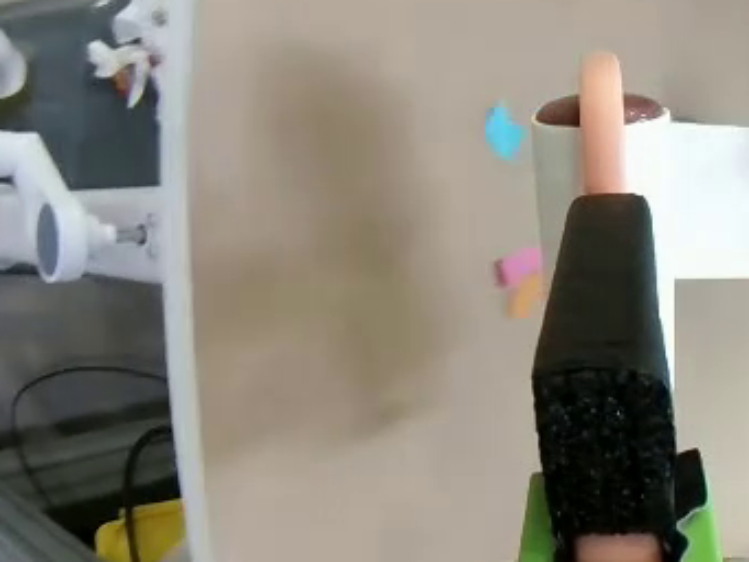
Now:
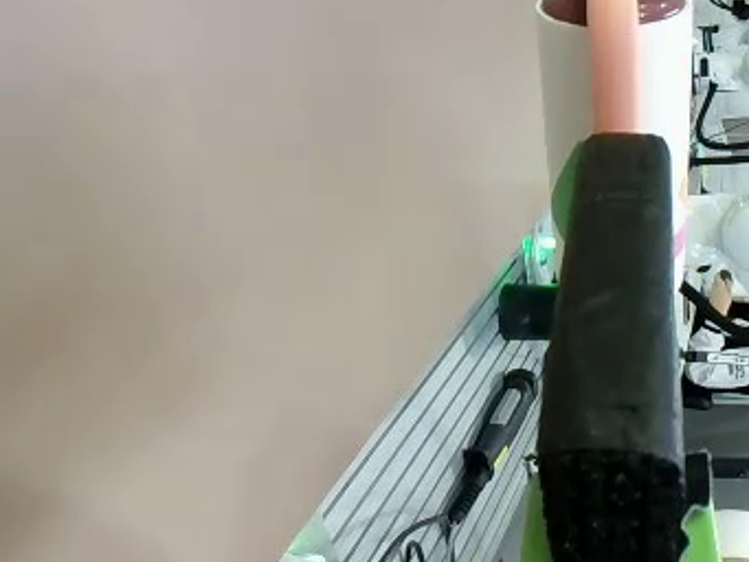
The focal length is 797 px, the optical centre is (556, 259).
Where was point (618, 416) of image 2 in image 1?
on the gripper
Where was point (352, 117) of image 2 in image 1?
hidden
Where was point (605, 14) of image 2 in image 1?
moved
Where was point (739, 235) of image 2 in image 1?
out of view
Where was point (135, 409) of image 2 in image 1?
out of view
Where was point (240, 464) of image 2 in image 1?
out of view
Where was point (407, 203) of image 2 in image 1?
out of view
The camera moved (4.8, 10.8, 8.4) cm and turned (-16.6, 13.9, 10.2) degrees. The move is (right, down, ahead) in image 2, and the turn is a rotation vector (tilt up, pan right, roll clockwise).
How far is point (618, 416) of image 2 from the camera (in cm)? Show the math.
Match in image 1: it moves with the camera, so can't triangulate
Depth by eye ≈ 10.1 cm
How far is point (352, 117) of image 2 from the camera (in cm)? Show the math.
Match in image 1: hidden, so can't triangulate
Depth by eye ≈ 42.9 cm
